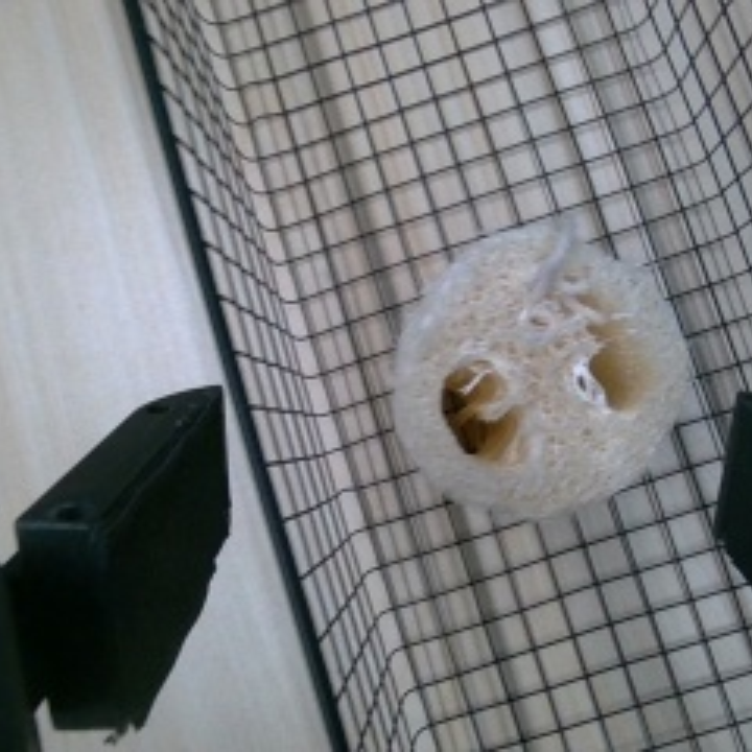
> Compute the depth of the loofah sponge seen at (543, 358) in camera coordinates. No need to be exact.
About 6 inches from the camera.
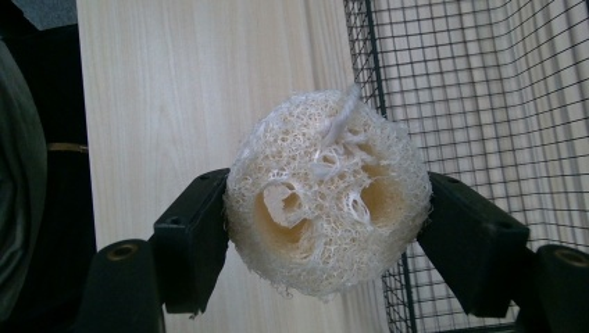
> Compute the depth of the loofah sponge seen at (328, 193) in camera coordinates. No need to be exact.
About 3 inches from the camera.
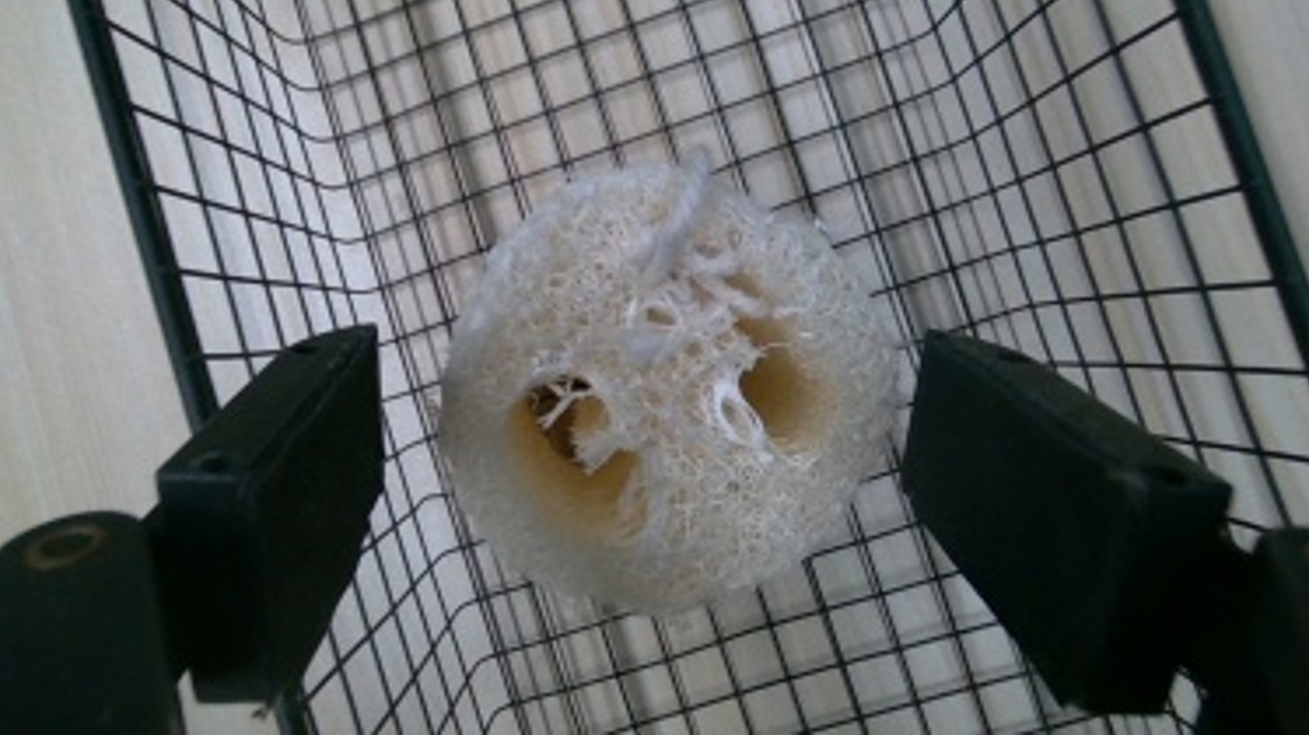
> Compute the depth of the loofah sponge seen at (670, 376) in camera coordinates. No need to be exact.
About 4 inches from the camera.
